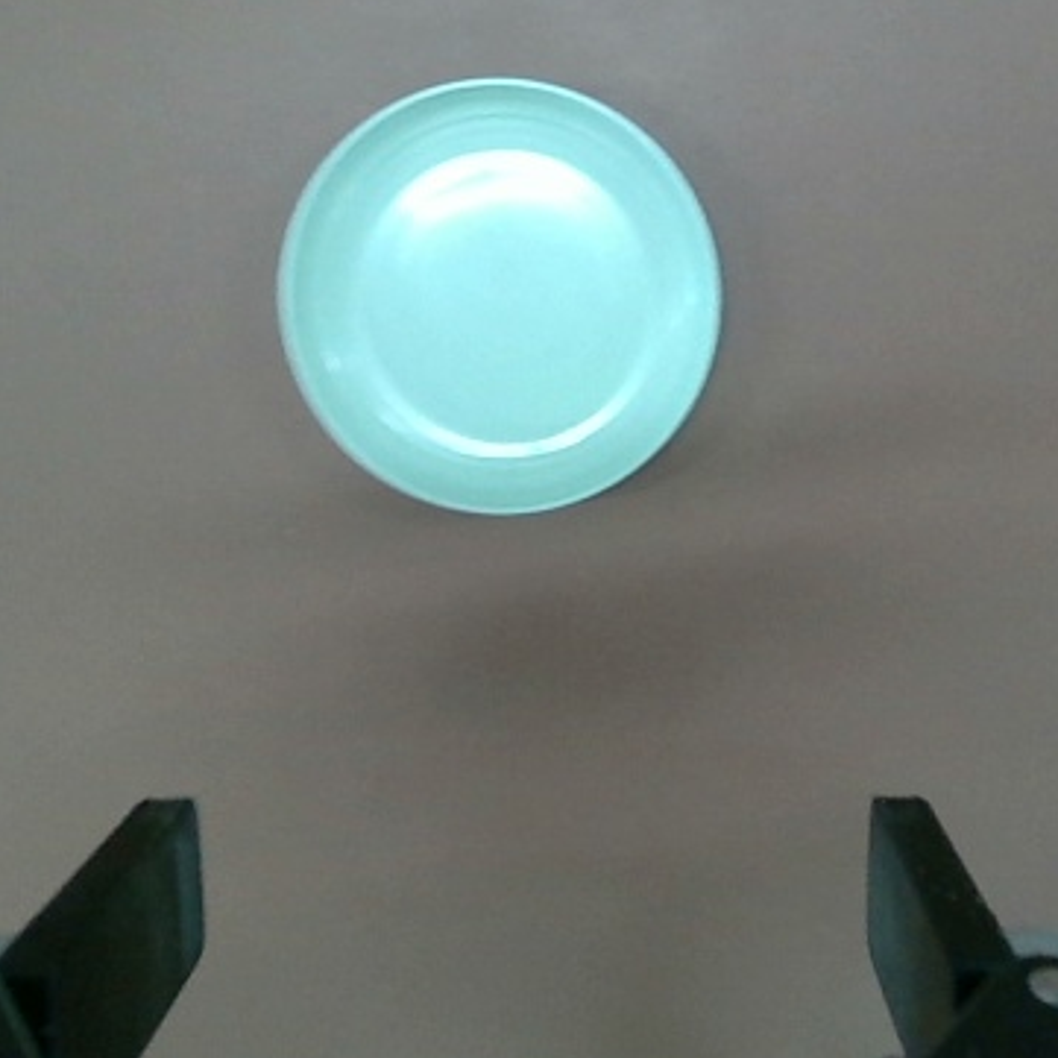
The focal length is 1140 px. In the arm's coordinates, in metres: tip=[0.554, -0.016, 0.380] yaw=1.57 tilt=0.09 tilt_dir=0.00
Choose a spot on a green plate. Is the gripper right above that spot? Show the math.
Green plate: pixel (499, 262)
Where the gripper would land: (588, 385)
Error right in the image ≈ -0.040 m
Error up in the image ≈ 0.058 m
Image right, in the arm's axes = (cos(yaw), sin(yaw)) = (cos(1.57), sin(1.57)) = (0.001, 1.000)
Image up, in the arm's axes = (-sin(yaw), cos(yaw)) = (-1.000, 0.001)
Move = error right · image right + error up · image up = -0.040 · (0.001, 1.000) + 0.058 · (-1.000, 0.001) = (-0.058, -0.040) m
New position = tip + move = (0.554, -0.016) + (-0.058, -0.040) = (0.496, -0.056) m
Length of the move = √((-0.058)² + (-0.040)²) = 0.070 m
Lined up (within 0.02 m)? 0.070 ≥ 0.02, so no
